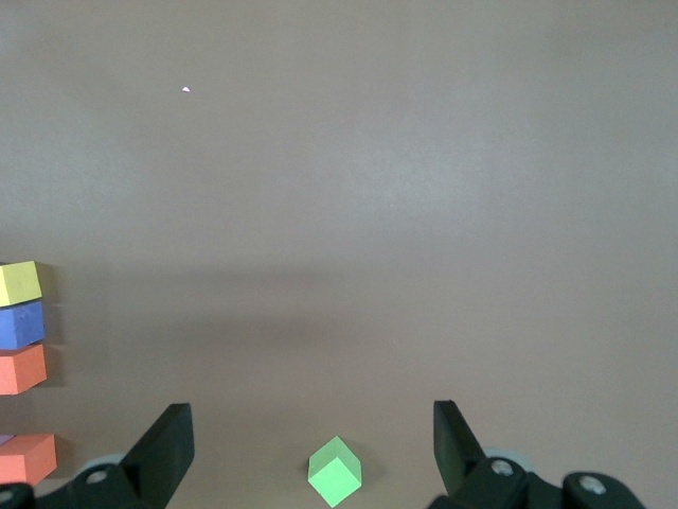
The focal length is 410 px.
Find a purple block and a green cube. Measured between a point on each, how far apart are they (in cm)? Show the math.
Purple block: pixel (22, 326), depth ~ 61.8 cm
Green cube: pixel (335, 472), depth ~ 62.3 cm
Difference across the image ~ 52.6 cm
Depth difference = 62.3 - 61.8 = 0.5 cm
Straight-line distance = sqrt(difference across the image**2 + depth difference**2) = sqrt(52.6**2 + 0.5**2) = 52.6 cm
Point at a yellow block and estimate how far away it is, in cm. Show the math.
Position in the image: (19, 285)
Edges: (14, 263), (21, 302)
Size in the image = sqrt((21 - 14)**2 + (302 - 263)**2) = 40 px
Real size ~ 6.1 cm
Distance from the camera = focal length * real size / size in the image = 410 * 6.1 / 40 = 62.5 cm
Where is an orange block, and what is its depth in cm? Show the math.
Position in the image: (22, 366)
Edges: (21, 349), (23, 390)
Size in the image = sqrt((23 - 21)**2 + (390 - 349)**2) = 41 px
Real size ~ 6.4 cm
Distance from the camera = focal length * real size / size in the image = 410 * 6.4 / 41 = 64.0 cm
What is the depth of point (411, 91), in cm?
61.5
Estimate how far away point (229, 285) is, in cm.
65.2
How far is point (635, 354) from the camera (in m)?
0.652
